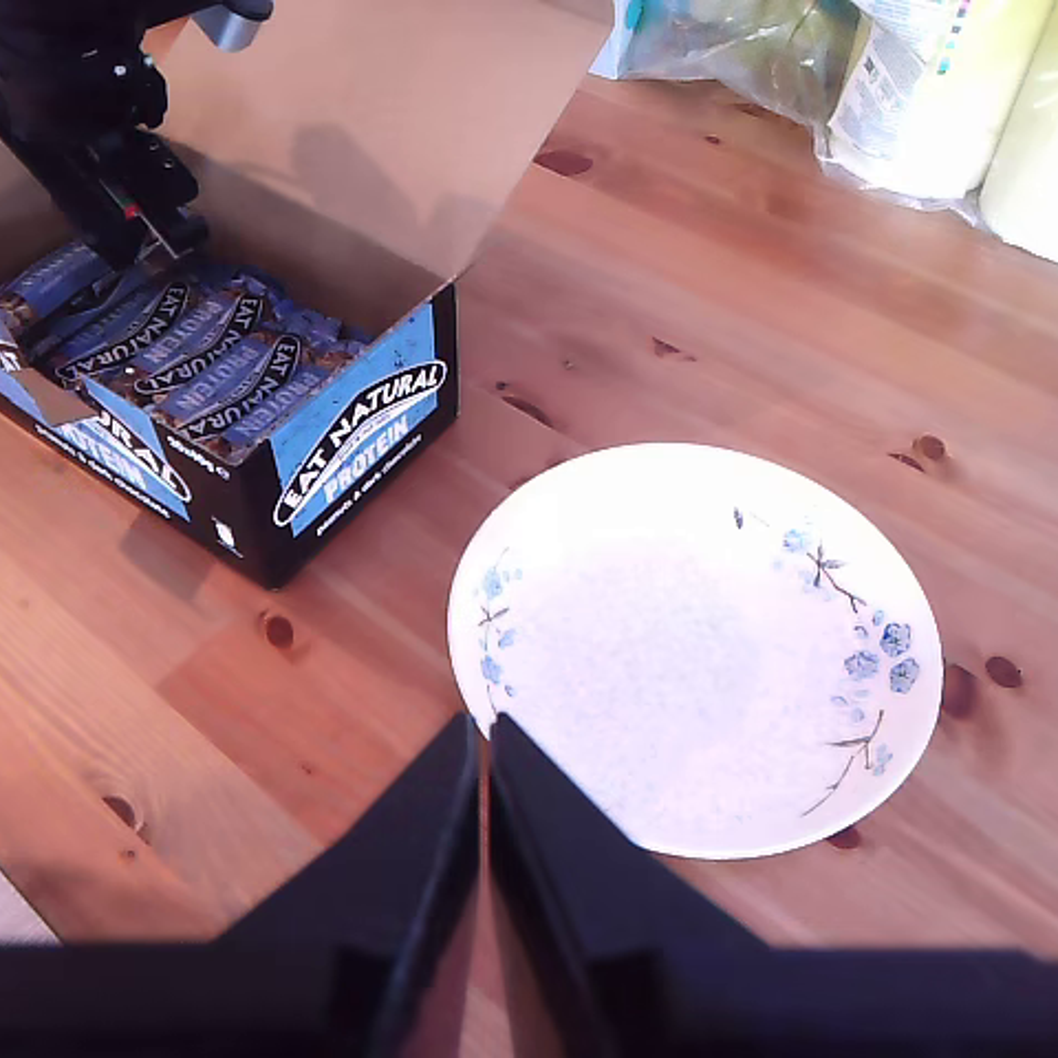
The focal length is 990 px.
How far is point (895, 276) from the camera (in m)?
0.592
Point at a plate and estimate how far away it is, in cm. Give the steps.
Location: (704, 633)
Edge pixels: (503, 502), (897, 785)
Apparent size = sqrt((897 - 503)^2 + (785 - 502)^2) = 485 px
Actual size ≈ 19.1 cm
Distance = focal length * actual size / apparent size = 990 * 19.1 / 485 = 39.0 cm
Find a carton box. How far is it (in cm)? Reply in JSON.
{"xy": [355, 148], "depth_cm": 48.6}
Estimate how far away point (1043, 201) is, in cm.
58.0
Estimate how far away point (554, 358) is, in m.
0.554
